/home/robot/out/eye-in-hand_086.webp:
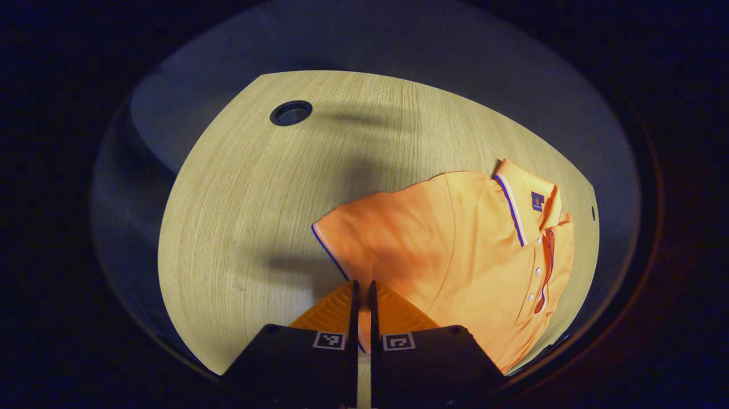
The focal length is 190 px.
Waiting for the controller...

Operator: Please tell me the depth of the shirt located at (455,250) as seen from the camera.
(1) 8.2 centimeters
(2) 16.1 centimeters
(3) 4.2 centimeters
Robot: (2) 16.1 centimeters
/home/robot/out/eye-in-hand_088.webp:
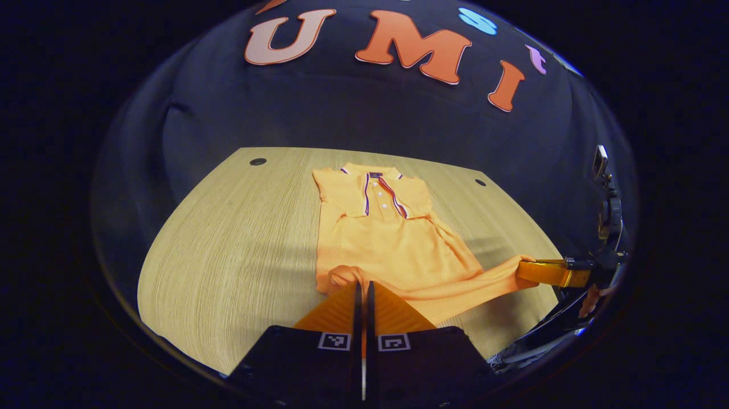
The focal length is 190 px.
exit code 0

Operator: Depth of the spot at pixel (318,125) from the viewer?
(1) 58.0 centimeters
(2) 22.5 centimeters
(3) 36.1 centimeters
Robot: (1) 58.0 centimeters
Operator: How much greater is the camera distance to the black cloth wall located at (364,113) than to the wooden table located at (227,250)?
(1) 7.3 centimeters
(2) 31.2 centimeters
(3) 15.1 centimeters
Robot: (2) 31.2 centimeters
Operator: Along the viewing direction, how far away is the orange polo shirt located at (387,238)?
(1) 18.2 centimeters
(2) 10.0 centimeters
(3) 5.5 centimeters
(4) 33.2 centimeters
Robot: (4) 33.2 centimeters
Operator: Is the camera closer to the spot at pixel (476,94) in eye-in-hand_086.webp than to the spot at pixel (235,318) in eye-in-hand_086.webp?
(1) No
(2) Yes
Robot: (1) No
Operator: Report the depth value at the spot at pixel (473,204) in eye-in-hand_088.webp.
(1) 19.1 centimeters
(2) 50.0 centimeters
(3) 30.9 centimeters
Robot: (2) 50.0 centimeters
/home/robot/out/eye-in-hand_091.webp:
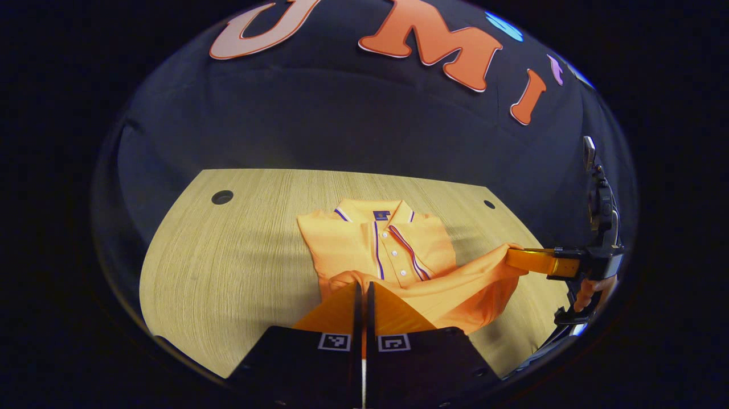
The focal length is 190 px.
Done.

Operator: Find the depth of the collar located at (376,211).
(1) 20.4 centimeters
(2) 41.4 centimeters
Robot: (2) 41.4 centimeters
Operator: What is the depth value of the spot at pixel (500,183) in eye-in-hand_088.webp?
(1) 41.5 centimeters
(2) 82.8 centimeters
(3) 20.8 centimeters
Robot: (2) 82.8 centimeters
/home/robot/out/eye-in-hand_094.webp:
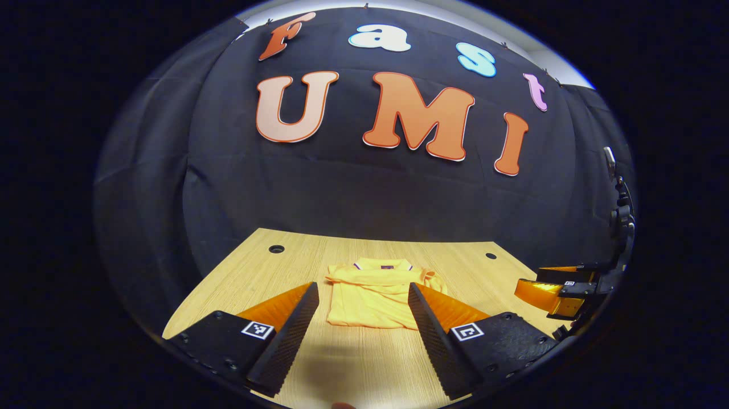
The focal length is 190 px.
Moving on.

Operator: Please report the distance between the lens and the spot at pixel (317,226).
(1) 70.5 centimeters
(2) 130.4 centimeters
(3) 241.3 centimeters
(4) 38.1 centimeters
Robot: (1) 70.5 centimeters
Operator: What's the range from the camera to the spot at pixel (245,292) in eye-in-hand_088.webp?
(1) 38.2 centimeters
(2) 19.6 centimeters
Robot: (2) 19.6 centimeters
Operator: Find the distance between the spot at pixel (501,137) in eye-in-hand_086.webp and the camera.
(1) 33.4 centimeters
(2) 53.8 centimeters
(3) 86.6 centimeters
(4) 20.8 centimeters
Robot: (4) 20.8 centimeters
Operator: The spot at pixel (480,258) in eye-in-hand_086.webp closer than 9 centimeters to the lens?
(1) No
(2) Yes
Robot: (1) No
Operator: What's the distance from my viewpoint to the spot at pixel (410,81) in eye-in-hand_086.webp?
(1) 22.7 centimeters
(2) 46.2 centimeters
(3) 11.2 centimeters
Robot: (1) 22.7 centimeters
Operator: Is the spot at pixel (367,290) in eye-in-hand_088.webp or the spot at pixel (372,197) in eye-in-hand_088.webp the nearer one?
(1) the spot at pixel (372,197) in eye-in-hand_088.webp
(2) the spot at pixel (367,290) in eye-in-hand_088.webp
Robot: (2) the spot at pixel (367,290) in eye-in-hand_088.webp
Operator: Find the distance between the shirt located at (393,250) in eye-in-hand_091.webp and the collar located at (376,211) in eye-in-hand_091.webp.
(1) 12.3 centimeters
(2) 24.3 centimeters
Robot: (1) 12.3 centimeters
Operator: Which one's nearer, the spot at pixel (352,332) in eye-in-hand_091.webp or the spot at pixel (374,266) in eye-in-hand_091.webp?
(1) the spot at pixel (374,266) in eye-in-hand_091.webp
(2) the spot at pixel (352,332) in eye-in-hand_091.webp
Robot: (2) the spot at pixel (352,332) in eye-in-hand_091.webp
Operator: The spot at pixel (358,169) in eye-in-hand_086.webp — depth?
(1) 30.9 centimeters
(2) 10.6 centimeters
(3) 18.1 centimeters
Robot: (3) 18.1 centimeters
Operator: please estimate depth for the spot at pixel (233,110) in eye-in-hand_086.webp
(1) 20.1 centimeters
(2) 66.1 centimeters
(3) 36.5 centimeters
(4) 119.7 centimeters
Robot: (1) 20.1 centimeters
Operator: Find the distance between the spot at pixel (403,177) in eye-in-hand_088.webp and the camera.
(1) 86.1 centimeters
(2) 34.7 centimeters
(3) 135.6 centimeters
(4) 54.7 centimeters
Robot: (4) 54.7 centimeters
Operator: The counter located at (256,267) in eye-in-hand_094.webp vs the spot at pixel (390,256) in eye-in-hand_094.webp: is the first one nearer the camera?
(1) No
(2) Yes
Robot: (2) Yes
